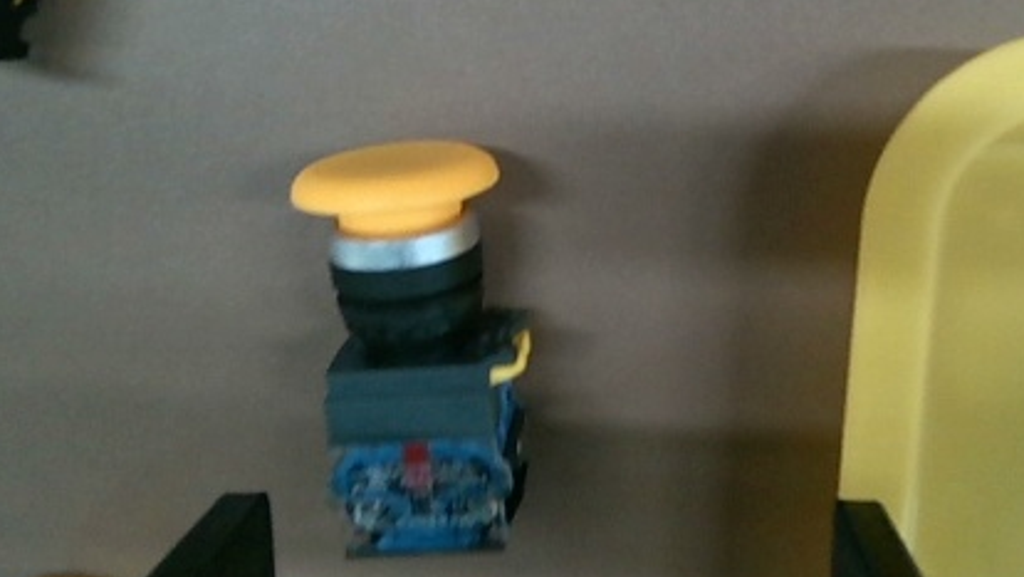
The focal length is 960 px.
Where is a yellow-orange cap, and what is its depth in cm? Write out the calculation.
Position in the image: (404, 189)
Opposite edges: (293, 202), (495, 180)
Span in the image = √((495 - 293)² + (202 - 180)²) = 203 px
Actual span ≈ 3.6 cm
Distance = focal length × actual span / span in the image = 960 × 3.6 / 203 = 17.0 cm
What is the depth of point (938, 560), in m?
0.218
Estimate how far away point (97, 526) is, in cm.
21.6
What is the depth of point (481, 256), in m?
0.190
